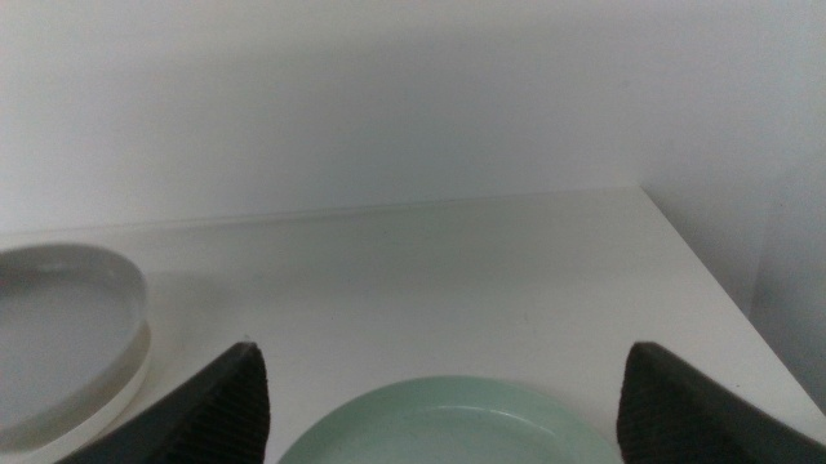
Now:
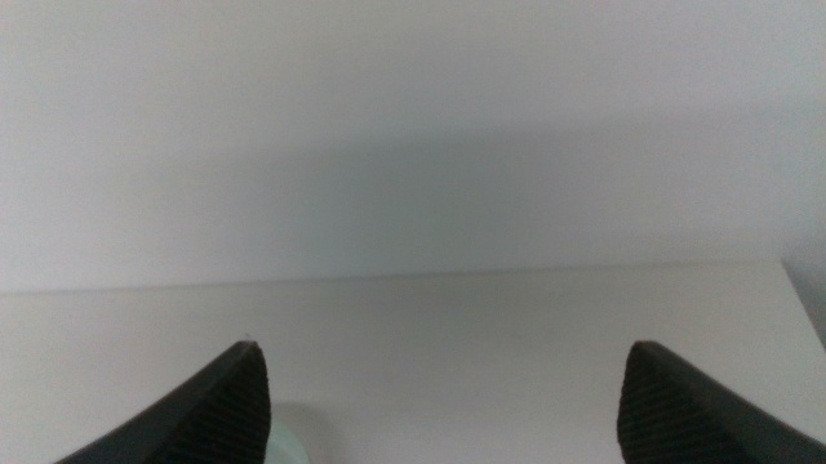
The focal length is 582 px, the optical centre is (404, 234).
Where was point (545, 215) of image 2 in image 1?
[420, 140]
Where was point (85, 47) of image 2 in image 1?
out of view
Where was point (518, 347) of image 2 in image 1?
[390, 252]
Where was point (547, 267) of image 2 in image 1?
[426, 202]
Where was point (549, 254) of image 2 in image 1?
[426, 186]
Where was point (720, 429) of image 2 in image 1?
on the gripper
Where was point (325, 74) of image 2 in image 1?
out of view
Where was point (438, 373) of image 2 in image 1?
[306, 273]
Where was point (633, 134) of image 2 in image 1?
[494, 52]
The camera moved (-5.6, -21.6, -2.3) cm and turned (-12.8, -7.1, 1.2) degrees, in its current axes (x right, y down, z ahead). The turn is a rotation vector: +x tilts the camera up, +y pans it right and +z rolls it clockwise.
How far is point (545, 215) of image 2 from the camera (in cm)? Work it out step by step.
Same point in image 1: (420, 140)
Lens distortion: small
With the camera's turn undone = (420, 140) rotated by (12.8, 7.1, -1.2) degrees = (493, -4)
Disparity in y = -4 - 215 = -219 px
Pixels from centre = -4 - 234 = -238 px
Depth = (focal length * move down - pixels from centre * move ahead) / disparity = (582 * (-21.6) - (-238) * (-2.3)) / (-219) = (-12571.2 - 547.4) / (-219) = -13118.6 / (-219) = 59.9 cm
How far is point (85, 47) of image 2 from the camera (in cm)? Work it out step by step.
Same point in image 1: out of view, so can't triangulate
Estimated depth ~ 54.8 cm
